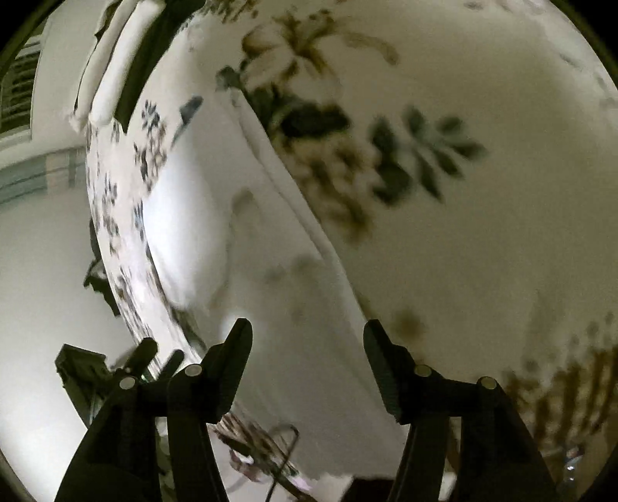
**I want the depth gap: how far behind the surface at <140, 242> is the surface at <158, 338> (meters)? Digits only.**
0.088

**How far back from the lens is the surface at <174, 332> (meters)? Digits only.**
0.364

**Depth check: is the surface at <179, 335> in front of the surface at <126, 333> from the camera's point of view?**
Yes.

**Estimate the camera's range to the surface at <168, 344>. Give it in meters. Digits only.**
0.413

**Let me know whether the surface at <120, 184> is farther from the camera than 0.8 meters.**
No.

